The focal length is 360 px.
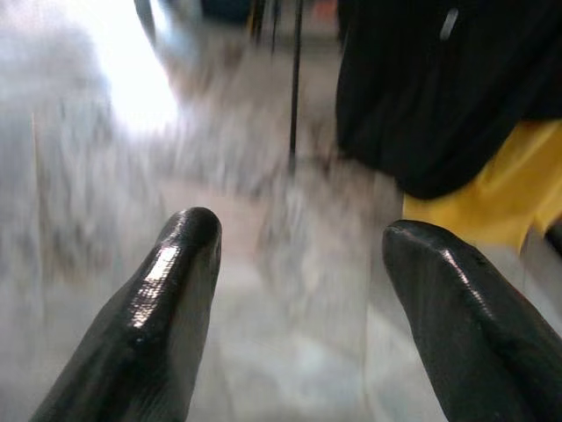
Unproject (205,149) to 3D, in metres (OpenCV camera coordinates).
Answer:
(-0.256, -0.193, 1.146)

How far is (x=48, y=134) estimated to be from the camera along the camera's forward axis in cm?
110.4

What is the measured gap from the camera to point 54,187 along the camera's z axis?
975 mm

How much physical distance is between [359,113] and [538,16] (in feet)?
0.825

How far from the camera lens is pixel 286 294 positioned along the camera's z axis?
2.845ft

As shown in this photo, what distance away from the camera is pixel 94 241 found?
0.892 metres

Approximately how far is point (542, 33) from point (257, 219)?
725 mm

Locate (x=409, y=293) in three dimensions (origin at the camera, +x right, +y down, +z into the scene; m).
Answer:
(0.031, 0.021, 0.088)

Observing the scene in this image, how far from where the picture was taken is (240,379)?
74.0 cm

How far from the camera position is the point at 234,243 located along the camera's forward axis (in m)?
0.934

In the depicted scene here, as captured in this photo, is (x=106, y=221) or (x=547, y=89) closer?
(x=547, y=89)

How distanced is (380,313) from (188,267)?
86.8 cm

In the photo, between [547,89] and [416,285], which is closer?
[416,285]

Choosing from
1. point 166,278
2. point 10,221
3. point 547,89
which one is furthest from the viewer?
point 10,221

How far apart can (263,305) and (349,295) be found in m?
0.215

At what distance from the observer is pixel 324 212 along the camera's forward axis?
1038 mm

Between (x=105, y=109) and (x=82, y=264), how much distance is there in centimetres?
60.7

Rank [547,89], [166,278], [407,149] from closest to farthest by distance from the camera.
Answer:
[166,278] < [547,89] < [407,149]

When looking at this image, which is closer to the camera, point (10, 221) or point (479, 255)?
point (479, 255)

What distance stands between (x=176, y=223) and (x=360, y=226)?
38.01 inches

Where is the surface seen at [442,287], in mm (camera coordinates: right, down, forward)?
(32, 16, 72)

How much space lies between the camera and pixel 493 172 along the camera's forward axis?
2.255ft

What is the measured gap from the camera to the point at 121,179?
1.021 metres
